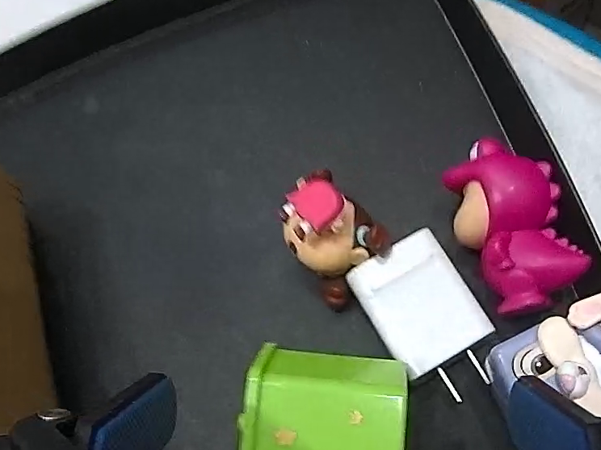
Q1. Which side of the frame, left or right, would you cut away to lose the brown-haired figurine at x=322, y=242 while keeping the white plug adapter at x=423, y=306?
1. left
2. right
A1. 1

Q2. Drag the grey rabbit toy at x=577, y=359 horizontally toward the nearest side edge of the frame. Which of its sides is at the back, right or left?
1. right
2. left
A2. 2

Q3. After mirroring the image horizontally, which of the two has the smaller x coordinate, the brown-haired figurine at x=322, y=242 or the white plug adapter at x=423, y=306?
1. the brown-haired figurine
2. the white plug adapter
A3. 2

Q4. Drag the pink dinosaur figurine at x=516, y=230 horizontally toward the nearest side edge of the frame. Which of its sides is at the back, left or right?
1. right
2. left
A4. 2

